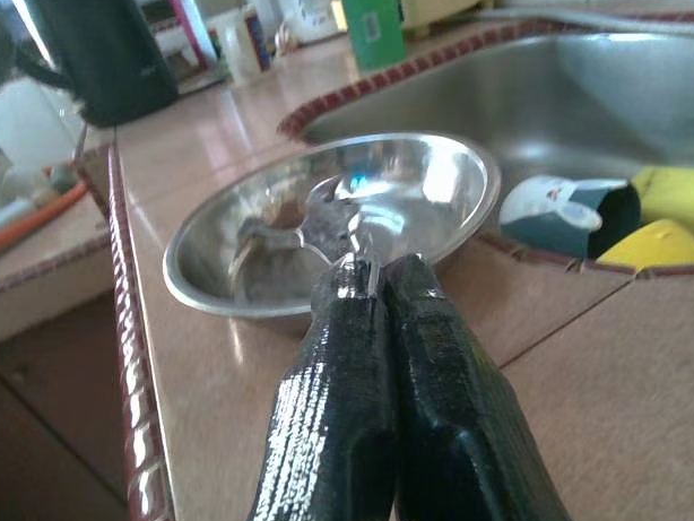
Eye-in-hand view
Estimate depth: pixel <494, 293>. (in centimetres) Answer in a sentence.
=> From where the picture was taken, pixel <494, 293> is about 16.6cm away.
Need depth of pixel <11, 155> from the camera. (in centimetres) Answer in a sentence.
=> The camera sees pixel <11, 155> at a depth of 83.2cm.
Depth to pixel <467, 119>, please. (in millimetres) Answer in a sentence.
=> Pixel <467, 119> sits 534mm from the camera.
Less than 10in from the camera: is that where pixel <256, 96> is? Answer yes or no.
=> no
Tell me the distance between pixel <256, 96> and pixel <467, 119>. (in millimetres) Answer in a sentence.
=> The 3D distance between pixel <256, 96> and pixel <467, 119> comes to 263mm.
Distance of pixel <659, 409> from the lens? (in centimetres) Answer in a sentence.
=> The depth of pixel <659, 409> is 11.4cm.
